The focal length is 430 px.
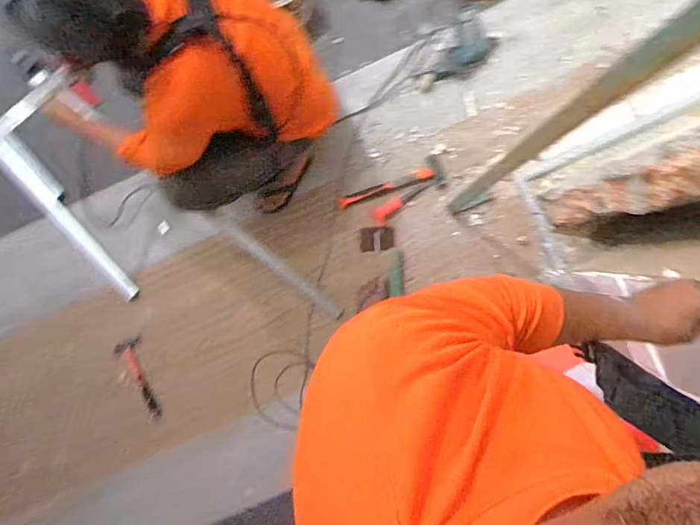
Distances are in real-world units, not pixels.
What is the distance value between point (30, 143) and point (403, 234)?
118.9 cm

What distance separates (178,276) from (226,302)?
0.597 ft

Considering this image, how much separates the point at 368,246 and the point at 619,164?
755 millimetres

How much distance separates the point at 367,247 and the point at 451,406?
1240 mm

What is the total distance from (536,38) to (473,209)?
0.575 meters

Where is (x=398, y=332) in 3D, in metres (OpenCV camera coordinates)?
(0.031, 0.045, 0.276)

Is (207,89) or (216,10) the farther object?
(207,89)

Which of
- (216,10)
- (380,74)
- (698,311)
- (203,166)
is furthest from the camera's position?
(380,74)

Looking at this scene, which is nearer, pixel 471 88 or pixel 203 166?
pixel 203 166

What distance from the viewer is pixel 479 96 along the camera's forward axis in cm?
142.8

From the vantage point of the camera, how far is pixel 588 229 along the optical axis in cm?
138.2

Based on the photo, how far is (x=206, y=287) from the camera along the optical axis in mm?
1480

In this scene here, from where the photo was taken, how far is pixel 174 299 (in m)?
1.463

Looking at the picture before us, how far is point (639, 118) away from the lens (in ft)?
4.491

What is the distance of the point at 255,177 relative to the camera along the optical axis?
1327 millimetres

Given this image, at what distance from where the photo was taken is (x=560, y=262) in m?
1.383

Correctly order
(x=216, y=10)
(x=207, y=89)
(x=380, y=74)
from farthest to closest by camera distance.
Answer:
(x=380, y=74) > (x=207, y=89) > (x=216, y=10)

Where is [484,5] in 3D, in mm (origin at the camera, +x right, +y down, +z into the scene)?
(436, -835, 1393)

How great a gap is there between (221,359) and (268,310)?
0.802 feet

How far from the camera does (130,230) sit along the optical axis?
150.7 cm

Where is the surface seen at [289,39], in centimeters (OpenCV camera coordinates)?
(-14.7, -54.2, 104.4)

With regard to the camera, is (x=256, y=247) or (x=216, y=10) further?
(x=256, y=247)

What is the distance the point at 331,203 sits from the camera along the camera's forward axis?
1.457m
